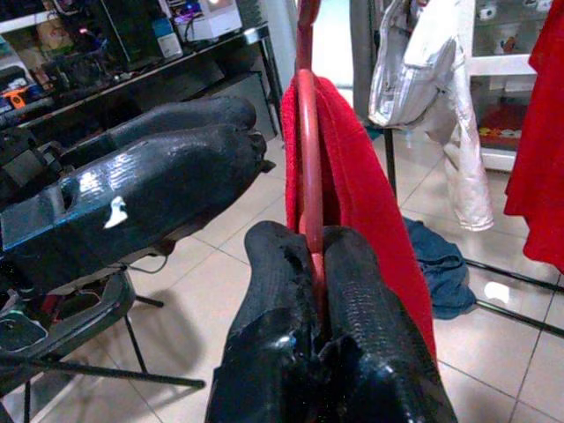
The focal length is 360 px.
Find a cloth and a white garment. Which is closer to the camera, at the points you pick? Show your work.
Cloth: pixel (359, 202), depth ≈ 12.8 cm
White garment: pixel (419, 81), depth ≈ 70.8 cm
Depths: 12.8 < 70.8
Closer to the camera: cloth
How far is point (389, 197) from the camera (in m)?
0.140
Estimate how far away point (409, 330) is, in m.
0.061
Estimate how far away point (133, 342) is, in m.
1.110
